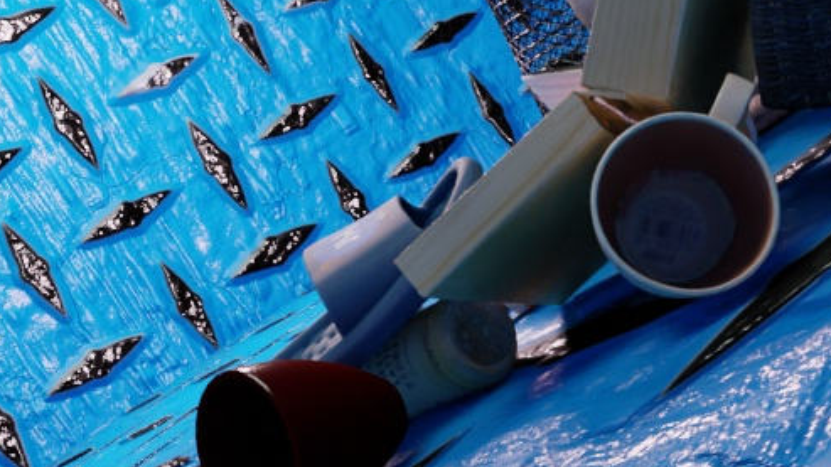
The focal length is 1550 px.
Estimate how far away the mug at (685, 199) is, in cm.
73.4
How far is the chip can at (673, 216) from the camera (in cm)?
107.2
